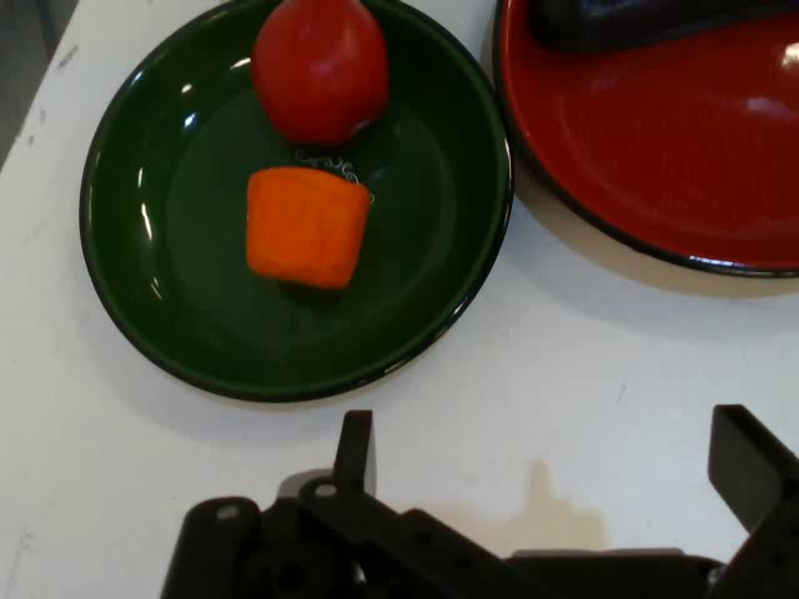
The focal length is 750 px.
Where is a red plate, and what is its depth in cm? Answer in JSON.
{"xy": [667, 142], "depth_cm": 39.0}
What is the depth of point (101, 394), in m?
0.404
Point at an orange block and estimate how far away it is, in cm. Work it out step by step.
Location: (306, 212)
Edge pixels: (249, 215), (362, 237)
Size in the image = √((362 - 249)² + (237 - 215)²) = 115 px
Physical size ≈ 5.4 cm
Distance = focal length · physical size / size in the image = 750 · 5.4 / 115 = 35.2 cm
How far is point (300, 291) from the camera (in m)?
0.400
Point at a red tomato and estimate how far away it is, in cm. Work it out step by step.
Location: (320, 56)
Edge pixels: (252, 72), (387, 72)
Size in the image = 387 - 252 = 135 px
Physical size ≈ 6.8 cm
Distance = focal length · physical size / size in the image = 750 · 6.8 / 135 = 37.8 cm
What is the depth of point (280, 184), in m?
0.349
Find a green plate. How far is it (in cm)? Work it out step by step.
Location: (184, 136)
Edge pixels: (81, 200), (511, 200)
Size in the image = 511 - 81 = 430 px
Physical size ≈ 22.5 cm
Distance = focal length · physical size / size in the image = 750 · 22.5 / 430 = 39.2 cm
